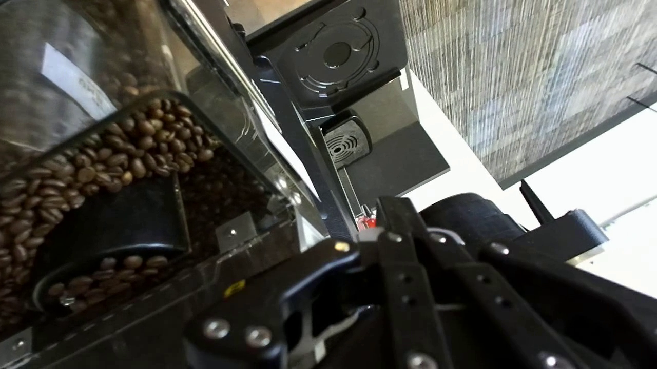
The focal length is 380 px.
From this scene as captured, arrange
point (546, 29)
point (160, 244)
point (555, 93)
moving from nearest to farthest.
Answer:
point (160, 244) < point (546, 29) < point (555, 93)

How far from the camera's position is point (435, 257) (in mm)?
116

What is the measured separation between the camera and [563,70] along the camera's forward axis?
2.556m

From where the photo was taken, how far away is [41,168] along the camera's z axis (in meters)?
0.181

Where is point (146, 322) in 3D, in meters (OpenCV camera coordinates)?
(-0.098, 0.074, 0.202)

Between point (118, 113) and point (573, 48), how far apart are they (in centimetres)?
289.9

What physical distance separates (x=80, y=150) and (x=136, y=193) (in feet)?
0.124

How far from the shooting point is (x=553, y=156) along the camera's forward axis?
3652 millimetres

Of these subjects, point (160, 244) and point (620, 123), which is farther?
point (620, 123)

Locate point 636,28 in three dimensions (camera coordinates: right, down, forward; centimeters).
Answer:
(202.0, -102.3, 247.6)

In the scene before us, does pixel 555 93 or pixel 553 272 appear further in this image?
pixel 555 93

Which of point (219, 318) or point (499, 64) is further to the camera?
point (499, 64)

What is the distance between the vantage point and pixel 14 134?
0.153 metres

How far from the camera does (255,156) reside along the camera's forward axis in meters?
0.179

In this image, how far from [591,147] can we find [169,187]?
428.9 cm

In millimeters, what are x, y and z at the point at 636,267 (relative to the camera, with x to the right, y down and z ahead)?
(2625, 713, 3217)

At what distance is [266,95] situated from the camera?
1.701 feet

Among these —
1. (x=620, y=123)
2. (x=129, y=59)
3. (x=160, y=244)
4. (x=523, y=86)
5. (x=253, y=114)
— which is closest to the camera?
(x=129, y=59)

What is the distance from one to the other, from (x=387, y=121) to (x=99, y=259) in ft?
2.433

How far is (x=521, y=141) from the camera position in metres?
3.182

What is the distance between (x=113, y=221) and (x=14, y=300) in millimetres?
72

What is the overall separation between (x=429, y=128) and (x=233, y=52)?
658mm

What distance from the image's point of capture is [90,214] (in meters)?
0.200
